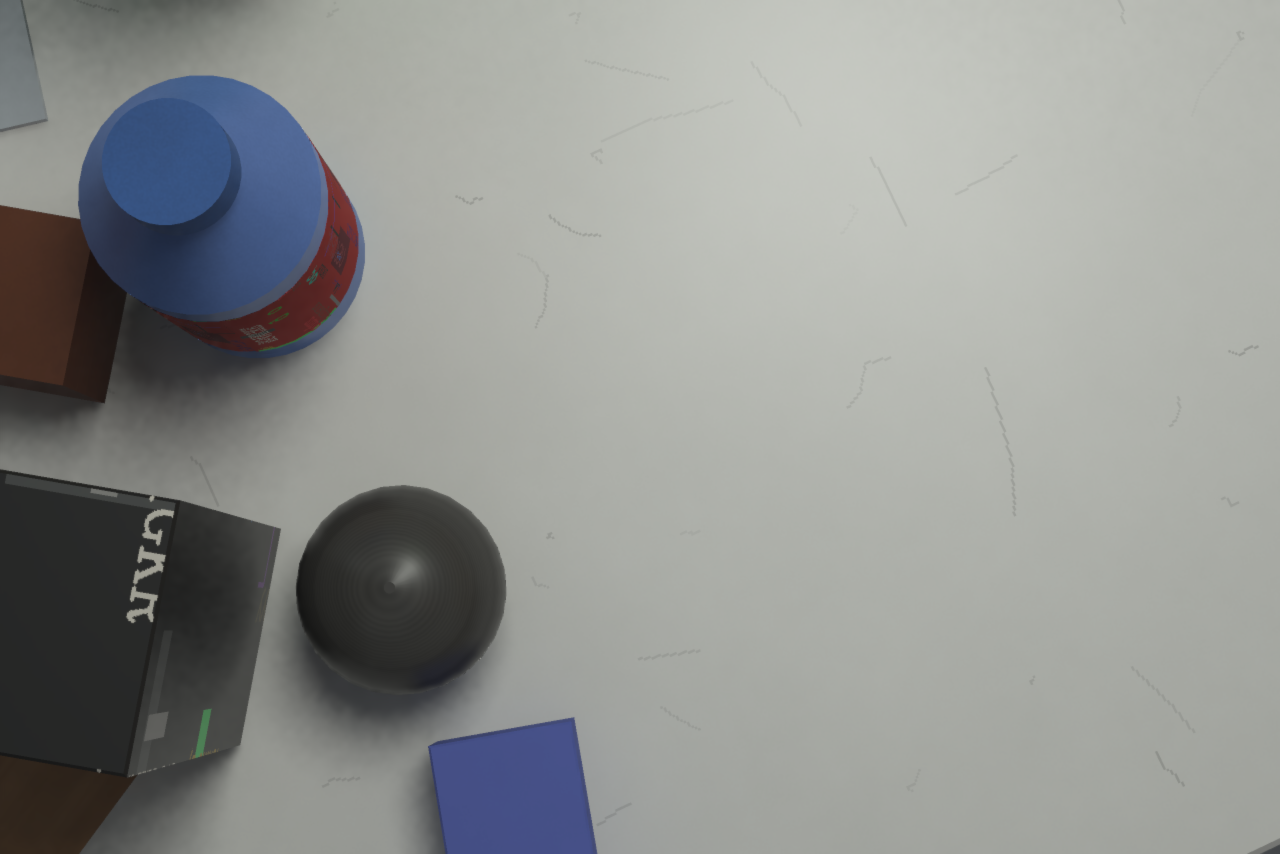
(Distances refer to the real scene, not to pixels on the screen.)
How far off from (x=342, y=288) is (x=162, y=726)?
147 millimetres

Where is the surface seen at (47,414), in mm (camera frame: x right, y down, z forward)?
(-170, -4, 611)

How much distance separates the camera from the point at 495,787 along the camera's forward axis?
1.879 feet

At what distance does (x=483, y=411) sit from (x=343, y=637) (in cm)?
8.8

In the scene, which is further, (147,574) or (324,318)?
(324,318)

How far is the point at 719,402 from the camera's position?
612 millimetres

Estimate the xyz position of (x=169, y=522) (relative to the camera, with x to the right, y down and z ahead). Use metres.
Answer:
(-0.105, 0.021, 0.473)

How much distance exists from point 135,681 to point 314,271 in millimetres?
128

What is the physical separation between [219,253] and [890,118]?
0.686 feet

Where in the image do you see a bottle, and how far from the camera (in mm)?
[221, 216], 505 mm

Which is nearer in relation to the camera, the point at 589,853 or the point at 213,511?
the point at 213,511

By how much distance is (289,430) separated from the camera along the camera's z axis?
61.1 cm

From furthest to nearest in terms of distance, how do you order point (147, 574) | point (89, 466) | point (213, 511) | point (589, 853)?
point (89, 466) → point (589, 853) → point (213, 511) → point (147, 574)

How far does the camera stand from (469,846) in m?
0.57

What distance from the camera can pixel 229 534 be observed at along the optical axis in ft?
1.76

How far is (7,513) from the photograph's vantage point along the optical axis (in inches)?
18.63

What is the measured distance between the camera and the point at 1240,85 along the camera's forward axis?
620mm

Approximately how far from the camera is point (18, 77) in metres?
0.62
